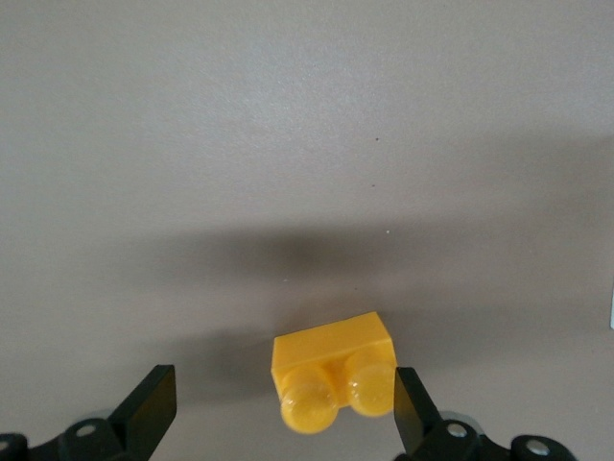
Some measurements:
need width of the block @ <331, 367>
[inches] 2.4
If I'm looking through this camera, how far away is the block @ <331, 367>, in inches? 7.3
